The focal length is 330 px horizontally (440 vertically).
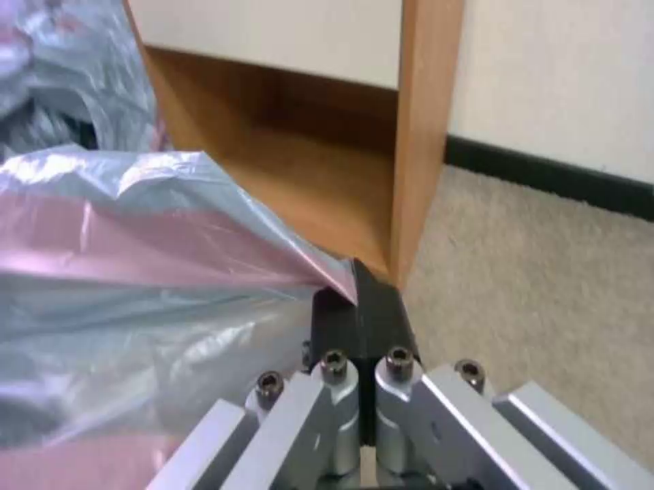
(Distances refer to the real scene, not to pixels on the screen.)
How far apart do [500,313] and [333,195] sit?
308 mm

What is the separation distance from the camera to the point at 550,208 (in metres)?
0.62

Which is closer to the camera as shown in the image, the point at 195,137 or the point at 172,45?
the point at 172,45

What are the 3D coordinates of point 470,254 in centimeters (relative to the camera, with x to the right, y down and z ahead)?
(25.3, 1.2, 58.3)

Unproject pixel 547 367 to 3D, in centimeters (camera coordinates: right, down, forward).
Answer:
(31.1, 13.0, 46.2)

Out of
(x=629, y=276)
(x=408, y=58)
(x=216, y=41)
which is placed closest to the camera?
(x=408, y=58)

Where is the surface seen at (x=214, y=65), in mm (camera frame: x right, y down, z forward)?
(-202, -241, 588)

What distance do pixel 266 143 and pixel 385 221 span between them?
298 mm

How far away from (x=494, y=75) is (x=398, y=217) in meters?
0.34

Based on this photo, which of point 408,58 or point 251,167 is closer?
point 408,58

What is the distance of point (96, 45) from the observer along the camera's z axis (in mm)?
743

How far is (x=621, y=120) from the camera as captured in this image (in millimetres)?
553

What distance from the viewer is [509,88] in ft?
1.98

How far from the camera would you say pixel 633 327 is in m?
0.48

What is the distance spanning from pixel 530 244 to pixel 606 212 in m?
0.17

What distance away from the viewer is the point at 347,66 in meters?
0.35

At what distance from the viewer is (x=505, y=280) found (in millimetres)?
547

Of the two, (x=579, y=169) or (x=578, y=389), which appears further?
(x=579, y=169)

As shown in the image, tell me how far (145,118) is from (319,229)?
0.43 metres

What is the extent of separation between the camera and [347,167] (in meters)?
0.63

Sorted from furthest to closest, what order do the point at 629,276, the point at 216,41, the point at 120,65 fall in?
the point at 120,65 > the point at 629,276 > the point at 216,41

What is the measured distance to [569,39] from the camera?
527 mm

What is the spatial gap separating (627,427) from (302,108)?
68.6 cm
